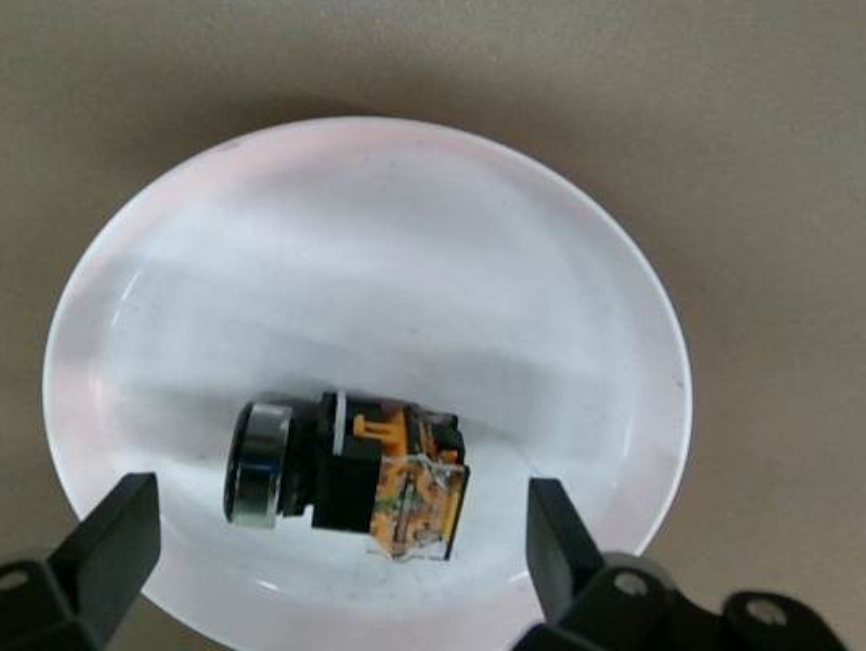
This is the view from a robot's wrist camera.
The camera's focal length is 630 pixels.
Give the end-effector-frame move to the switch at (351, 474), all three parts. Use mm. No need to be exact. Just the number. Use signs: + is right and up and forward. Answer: (0, 1, 8)
